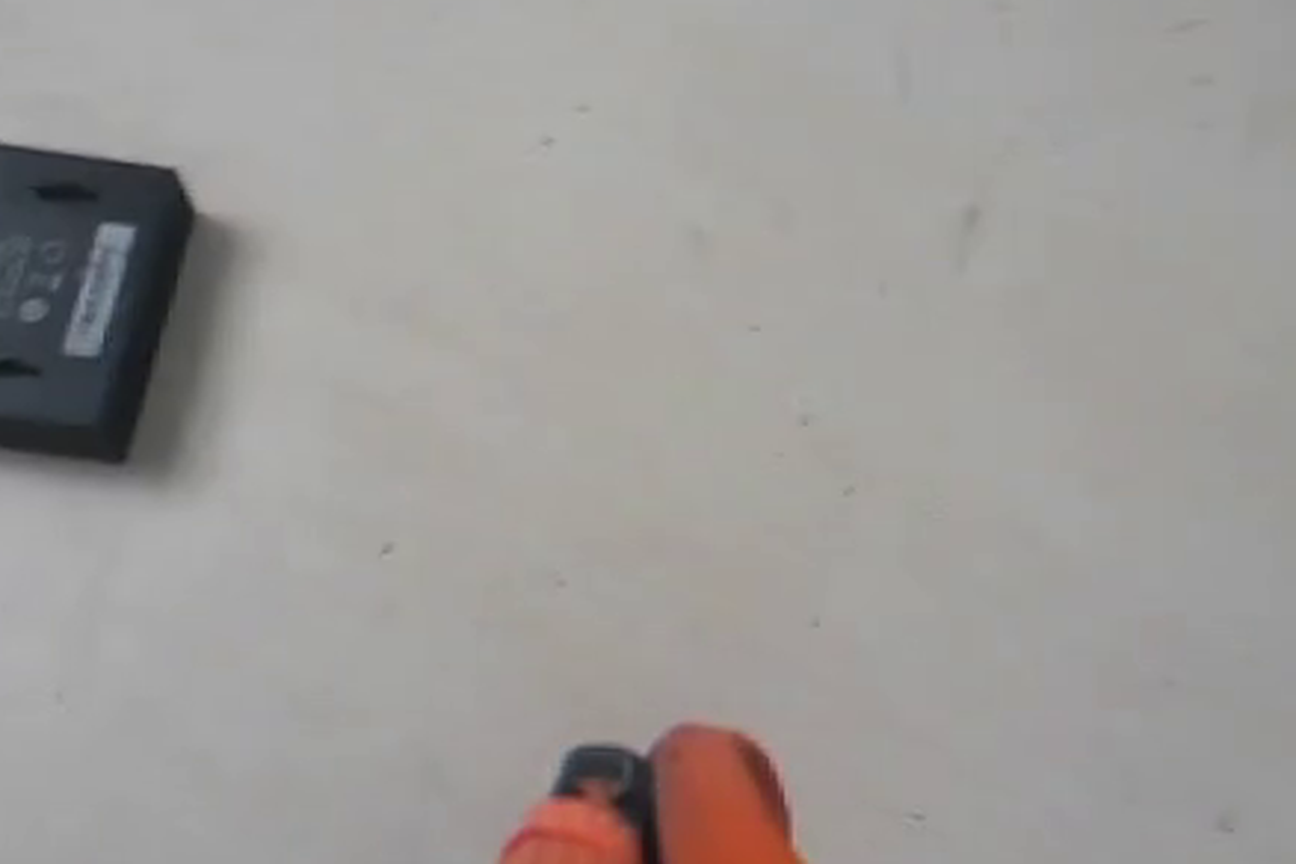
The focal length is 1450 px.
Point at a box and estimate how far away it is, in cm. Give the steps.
Location: (48, 300)
Opposite edges: (6, 449), (94, 157)
Size in the image = sqrt((94 - 6)^2 + (449 - 157)^2) = 305 px
Real size ≈ 8.5 cm
Distance from the camera = focal length * real size / size in the image = 1450 * 8.5 / 305 = 40.4 cm
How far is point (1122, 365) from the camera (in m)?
0.40
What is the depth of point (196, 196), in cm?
42.4
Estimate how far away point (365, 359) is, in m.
0.41
